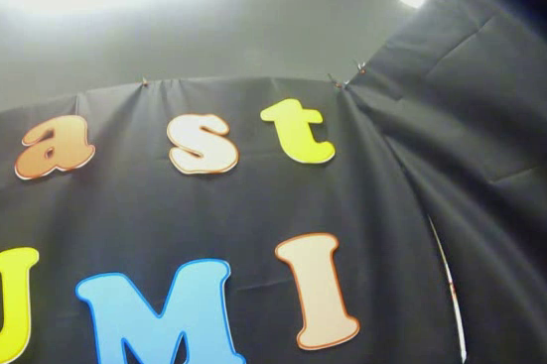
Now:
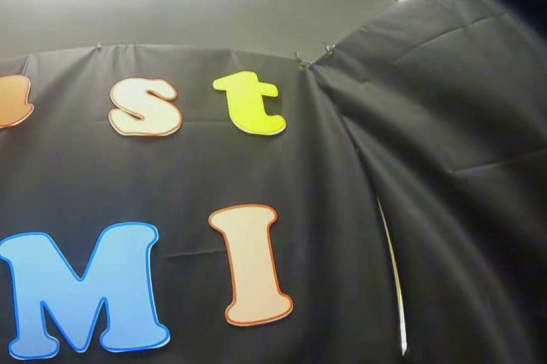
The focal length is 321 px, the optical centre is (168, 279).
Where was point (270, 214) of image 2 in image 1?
[332, 241]
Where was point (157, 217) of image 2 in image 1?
[227, 252]
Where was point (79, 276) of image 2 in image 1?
[158, 313]
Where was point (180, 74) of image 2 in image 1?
[228, 107]
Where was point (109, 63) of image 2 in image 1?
[159, 100]
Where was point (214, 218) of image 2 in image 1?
[280, 249]
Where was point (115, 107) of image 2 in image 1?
[174, 146]
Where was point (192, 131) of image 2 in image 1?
[248, 164]
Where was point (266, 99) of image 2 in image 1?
[312, 126]
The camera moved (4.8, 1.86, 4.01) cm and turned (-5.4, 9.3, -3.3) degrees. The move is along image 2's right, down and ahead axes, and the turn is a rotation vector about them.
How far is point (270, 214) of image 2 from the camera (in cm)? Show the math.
In image 1: (332, 241)
Lens distortion: too large to triangulate
Depth ≈ 73.1 cm
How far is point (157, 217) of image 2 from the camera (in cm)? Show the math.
In image 1: (227, 252)
Lens distortion: too large to triangulate
Depth ≈ 69.0 cm
